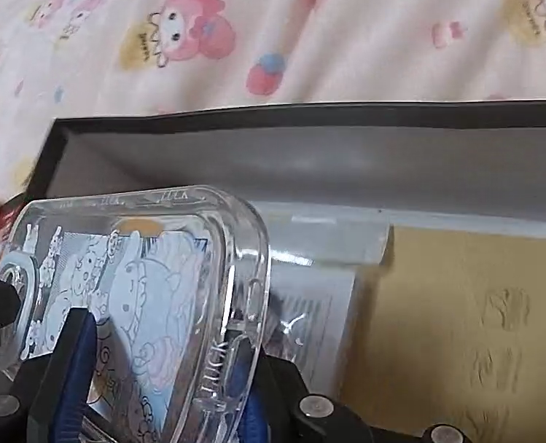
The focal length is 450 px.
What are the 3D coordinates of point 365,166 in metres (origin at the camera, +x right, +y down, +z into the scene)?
(0.044, -0.025, 0.208)

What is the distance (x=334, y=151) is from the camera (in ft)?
0.656

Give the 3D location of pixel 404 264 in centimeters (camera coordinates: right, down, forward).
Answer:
(6.5, 2.1, 21.5)

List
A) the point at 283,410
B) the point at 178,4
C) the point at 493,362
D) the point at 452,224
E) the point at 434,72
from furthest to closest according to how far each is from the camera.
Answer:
1. the point at 178,4
2. the point at 434,72
3. the point at 452,224
4. the point at 493,362
5. the point at 283,410

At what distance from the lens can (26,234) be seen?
0.547ft

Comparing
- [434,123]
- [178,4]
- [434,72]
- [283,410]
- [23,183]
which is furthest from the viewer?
[23,183]

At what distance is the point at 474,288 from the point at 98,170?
0.232 m

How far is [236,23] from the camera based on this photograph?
0.315 meters

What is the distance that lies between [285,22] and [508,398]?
0.898 feet

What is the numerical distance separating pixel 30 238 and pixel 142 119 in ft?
0.264

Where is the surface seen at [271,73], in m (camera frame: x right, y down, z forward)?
(0.002, -0.102, 0.302)

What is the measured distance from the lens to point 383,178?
0.703 ft

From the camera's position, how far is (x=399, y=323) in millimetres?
206

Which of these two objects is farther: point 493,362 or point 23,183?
point 23,183

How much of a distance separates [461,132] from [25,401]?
6.41 inches

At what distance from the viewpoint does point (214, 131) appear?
20.5 centimetres

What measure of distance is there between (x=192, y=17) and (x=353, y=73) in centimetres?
13.6

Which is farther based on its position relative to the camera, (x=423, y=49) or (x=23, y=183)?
(x=23, y=183)

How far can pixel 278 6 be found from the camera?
307mm

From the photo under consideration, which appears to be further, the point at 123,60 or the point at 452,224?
the point at 123,60

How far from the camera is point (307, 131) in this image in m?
0.187

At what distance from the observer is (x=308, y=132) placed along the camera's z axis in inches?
7.41

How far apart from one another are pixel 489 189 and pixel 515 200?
18 millimetres
